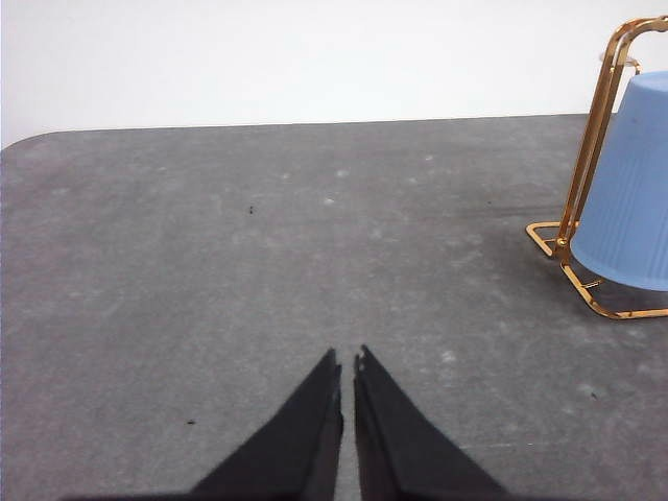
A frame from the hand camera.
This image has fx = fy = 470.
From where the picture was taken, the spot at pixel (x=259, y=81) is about 0.669 meters away.
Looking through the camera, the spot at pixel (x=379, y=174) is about 0.537 meters away.
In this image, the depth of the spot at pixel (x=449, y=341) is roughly 0.303 meters.
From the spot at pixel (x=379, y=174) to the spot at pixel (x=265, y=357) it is 0.300 meters.
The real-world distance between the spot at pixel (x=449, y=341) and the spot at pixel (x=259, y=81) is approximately 0.507 meters.
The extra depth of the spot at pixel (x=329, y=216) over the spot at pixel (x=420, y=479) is 0.380 meters.
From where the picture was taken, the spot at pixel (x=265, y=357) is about 0.293 meters away.
